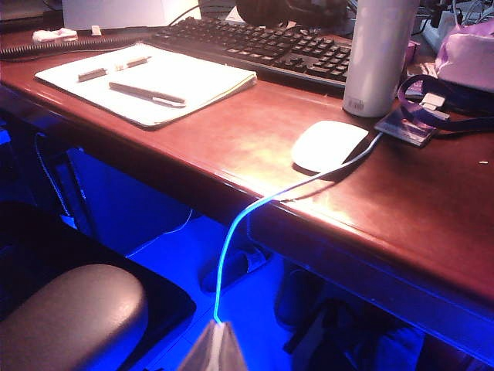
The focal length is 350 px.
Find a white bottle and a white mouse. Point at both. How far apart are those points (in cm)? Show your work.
White bottle: pixel (384, 21), depth ≈ 39.8 cm
White mouse: pixel (326, 143), depth ≈ 38.7 cm
Gap in the image plane ≈ 15.4 cm
Depth gap = 39.8 − 38.7 = 1.1 cm
Total distance = √(gap in the image plane² + depth gap²) = √(15.4² + 1.1²) = 15.4 cm
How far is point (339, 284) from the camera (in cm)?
31.3
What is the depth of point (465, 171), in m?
0.362
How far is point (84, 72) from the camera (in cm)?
57.1
